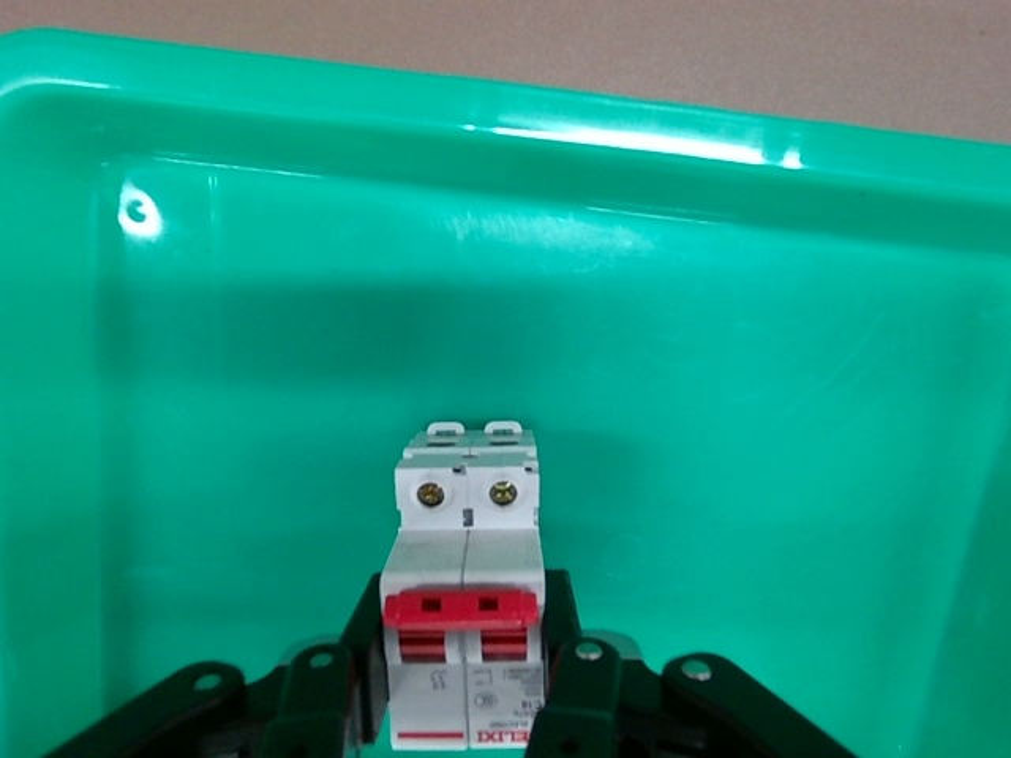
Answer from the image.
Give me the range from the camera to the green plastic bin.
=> 18.6 cm
